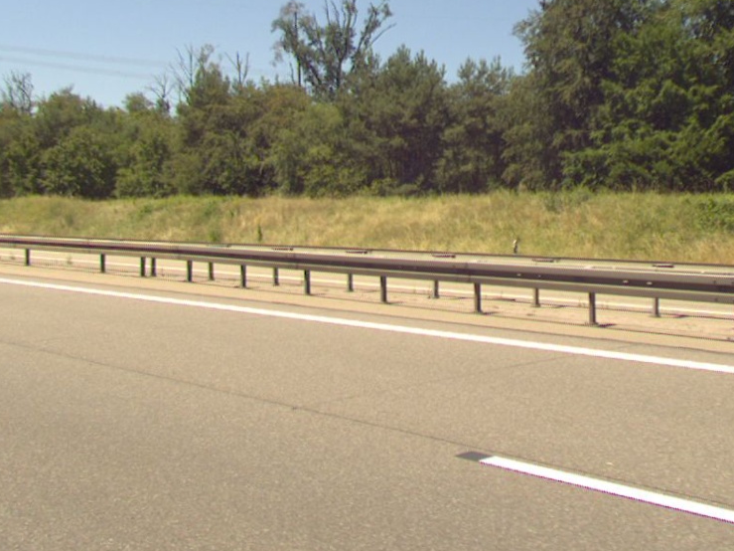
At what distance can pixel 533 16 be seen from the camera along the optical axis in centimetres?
5716

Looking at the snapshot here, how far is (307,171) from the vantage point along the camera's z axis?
257 ft

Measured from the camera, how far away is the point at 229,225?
57.8 m

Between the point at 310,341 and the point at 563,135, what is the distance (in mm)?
47353

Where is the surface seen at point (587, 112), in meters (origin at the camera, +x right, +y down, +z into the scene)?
(12.30, -8.76, 54.17)

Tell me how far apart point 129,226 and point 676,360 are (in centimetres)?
5931

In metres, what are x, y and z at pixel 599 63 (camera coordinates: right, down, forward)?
(13.03, -11.47, 54.11)

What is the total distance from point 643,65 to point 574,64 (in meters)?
3.72

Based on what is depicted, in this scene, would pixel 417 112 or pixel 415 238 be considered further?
pixel 417 112

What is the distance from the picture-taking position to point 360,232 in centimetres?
4941

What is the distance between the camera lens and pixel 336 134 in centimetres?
7704

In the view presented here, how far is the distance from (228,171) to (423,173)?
52.7 feet

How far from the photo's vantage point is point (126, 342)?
37.4ft

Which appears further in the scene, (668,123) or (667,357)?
(668,123)

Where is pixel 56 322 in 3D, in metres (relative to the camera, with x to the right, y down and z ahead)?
(-4.06, 0.58, 13.24)

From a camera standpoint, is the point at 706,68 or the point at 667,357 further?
the point at 706,68

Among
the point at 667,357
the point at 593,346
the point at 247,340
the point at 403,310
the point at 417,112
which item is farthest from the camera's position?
the point at 417,112

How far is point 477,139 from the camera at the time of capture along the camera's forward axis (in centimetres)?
7280

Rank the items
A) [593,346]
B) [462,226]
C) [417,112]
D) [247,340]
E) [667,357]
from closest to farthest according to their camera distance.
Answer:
[667,357], [593,346], [247,340], [462,226], [417,112]

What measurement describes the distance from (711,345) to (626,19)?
47363mm

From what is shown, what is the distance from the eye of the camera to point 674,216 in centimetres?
3810

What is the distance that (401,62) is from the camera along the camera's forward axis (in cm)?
7581

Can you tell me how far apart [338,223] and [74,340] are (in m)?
40.1
